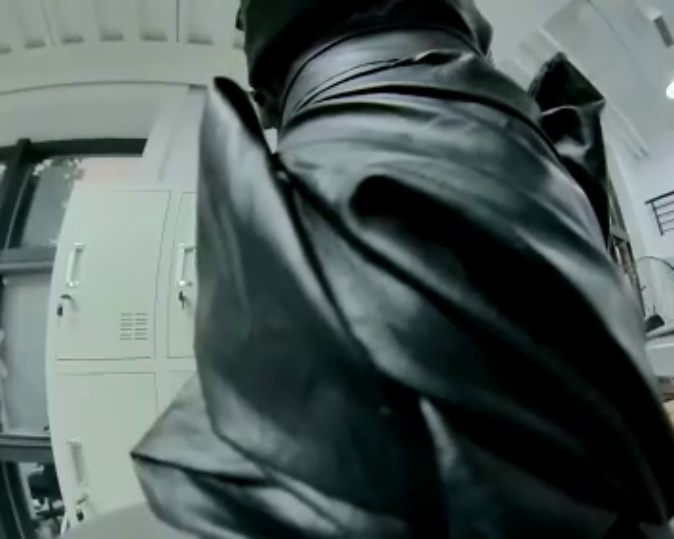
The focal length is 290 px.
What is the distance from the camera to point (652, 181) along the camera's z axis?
3.266 metres

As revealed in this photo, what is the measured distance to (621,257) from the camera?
3.065 m

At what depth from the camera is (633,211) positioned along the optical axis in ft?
10.646

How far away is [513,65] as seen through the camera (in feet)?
9.373
